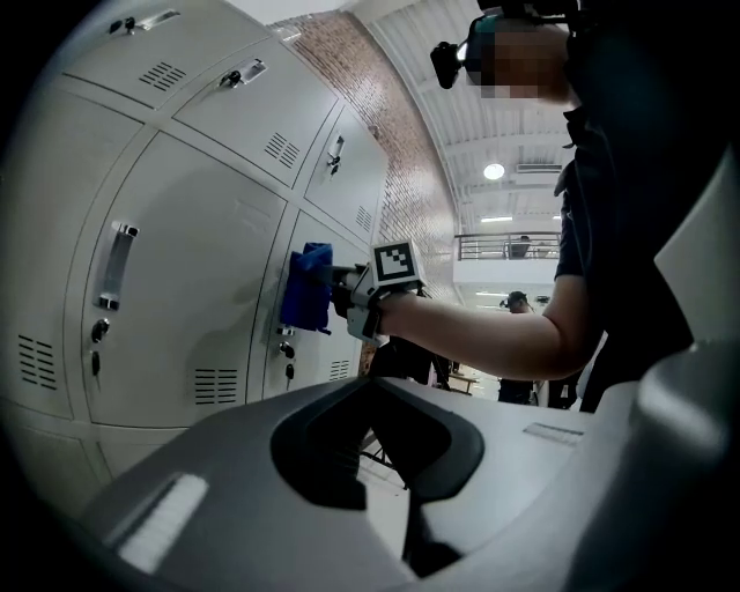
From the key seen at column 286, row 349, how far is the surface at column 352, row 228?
34.7 centimeters.

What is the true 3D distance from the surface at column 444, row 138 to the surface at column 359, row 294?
482.5 centimeters.

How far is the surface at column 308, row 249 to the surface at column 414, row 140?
307.3 centimeters.

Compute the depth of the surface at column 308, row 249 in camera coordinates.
30.4 centimeters.

